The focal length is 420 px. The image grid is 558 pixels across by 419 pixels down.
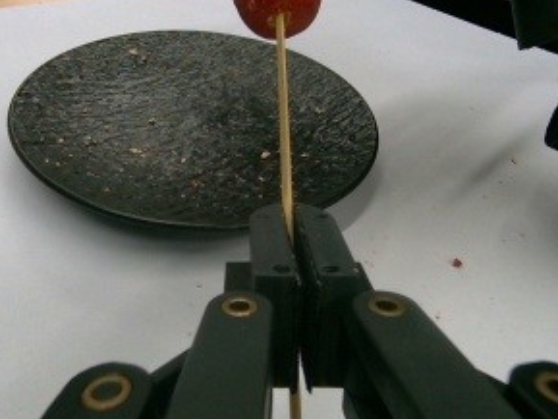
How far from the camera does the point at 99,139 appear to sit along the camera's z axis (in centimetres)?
22.1

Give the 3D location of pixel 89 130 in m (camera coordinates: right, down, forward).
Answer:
(-0.105, -0.044, 0.224)

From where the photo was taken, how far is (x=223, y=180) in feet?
0.711

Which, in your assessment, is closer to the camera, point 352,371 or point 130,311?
point 352,371

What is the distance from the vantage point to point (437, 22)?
0.490 m

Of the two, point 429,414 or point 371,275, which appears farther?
point 371,275

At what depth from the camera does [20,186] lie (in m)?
0.204

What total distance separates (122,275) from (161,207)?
34 mm

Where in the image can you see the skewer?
[282, 120]

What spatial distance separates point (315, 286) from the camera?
0.079 m

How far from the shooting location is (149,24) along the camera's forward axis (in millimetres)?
371

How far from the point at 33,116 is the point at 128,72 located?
0.080m

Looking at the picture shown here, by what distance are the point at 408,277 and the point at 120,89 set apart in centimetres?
20.3

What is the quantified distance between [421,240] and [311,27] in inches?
11.13

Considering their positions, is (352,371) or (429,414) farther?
(352,371)

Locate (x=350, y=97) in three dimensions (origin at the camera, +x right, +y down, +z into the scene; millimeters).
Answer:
(46, -74, 282)

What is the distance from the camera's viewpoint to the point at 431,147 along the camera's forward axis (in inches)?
11.58

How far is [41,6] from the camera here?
14.36 inches
